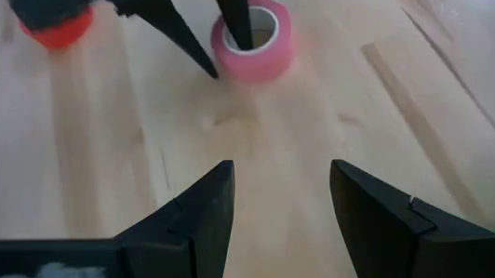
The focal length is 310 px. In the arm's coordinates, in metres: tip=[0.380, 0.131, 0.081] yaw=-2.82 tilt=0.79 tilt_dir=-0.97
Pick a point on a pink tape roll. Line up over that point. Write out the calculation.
Pink tape roll: pixel (255, 65)
Spot straight below the gripper: (317, 208)
Gap right in the picture ≈ -0.033 m
Gap up in the picture ≈ 0.094 m
Picture right, in the arm's axes = (cos(yaw), sin(yaw)) = (cos(-2.82), sin(-2.82)) = (-0.949, -0.316)
Picture up, in the arm's axes = (-sin(yaw), cos(yaw)) = (0.316, -0.949)
Move = gap right * picture right + gap up * picture up = -0.033 * (-0.949, -0.316) + 0.094 * (0.316, -0.949) = (0.061, -0.079) m
Target = tip + move = (0.380, 0.131) + (0.061, -0.079) = (0.441, 0.052) m
Distance to move = sqrt(0.061^2 + (-0.079)^2) = 0.100 m
Lined up before the move (within 0.02 m)? 0.100 >= 0.02, so no
